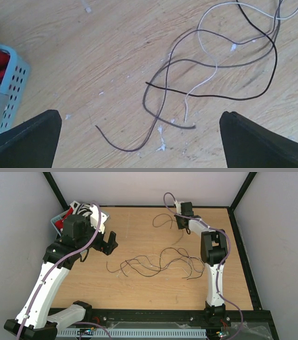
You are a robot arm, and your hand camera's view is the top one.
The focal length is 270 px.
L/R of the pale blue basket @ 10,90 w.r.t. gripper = left
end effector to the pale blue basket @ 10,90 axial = 18 centimeters
